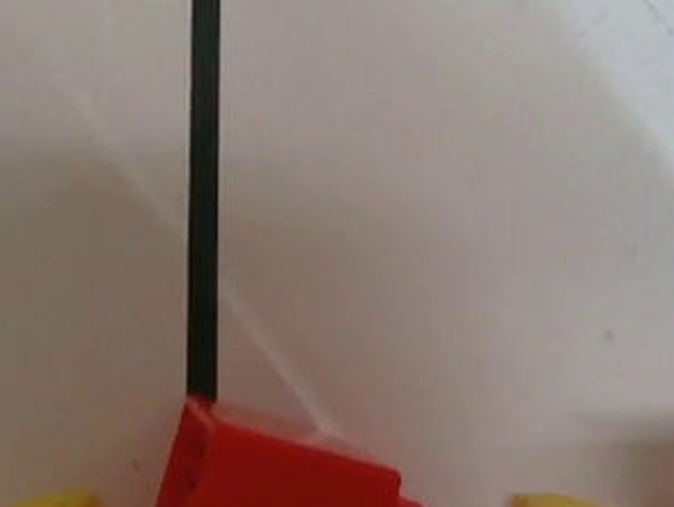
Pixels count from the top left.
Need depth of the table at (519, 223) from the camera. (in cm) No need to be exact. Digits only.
13
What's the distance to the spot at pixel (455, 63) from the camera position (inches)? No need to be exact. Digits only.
5
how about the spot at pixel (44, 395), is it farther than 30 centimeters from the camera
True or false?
false
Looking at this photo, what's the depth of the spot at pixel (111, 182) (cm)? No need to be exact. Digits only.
11
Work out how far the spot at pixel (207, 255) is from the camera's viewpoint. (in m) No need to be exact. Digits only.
0.12
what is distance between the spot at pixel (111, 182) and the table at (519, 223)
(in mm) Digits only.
56
